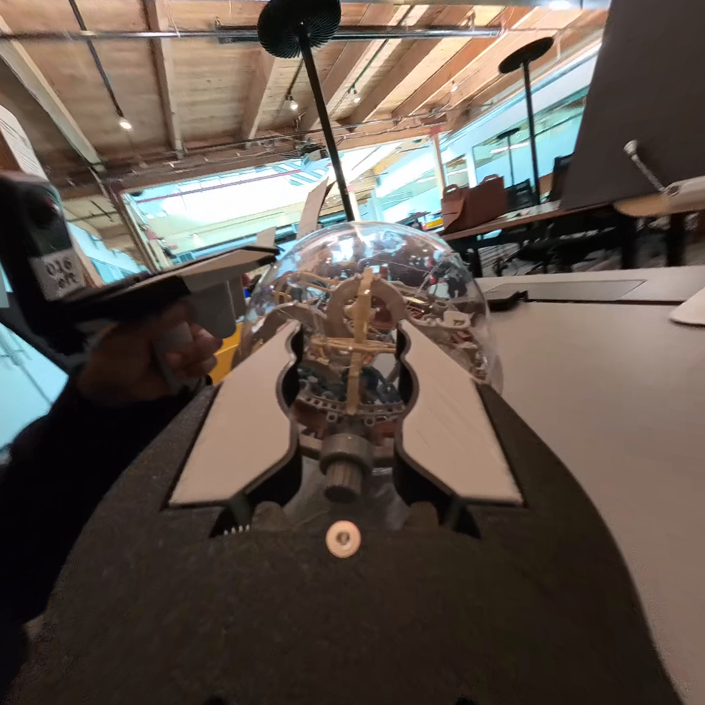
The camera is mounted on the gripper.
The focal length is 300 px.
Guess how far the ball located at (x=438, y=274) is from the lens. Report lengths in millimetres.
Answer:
about 176 millimetres
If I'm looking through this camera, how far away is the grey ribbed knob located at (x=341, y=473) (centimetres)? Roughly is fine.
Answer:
about 13 centimetres
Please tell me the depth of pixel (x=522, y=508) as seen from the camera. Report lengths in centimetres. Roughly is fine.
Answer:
about 6 centimetres
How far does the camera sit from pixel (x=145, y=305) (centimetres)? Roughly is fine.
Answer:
about 20 centimetres
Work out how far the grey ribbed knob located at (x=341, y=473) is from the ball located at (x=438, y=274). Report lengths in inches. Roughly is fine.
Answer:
about 5 inches
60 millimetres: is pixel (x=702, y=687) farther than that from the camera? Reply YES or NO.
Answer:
YES
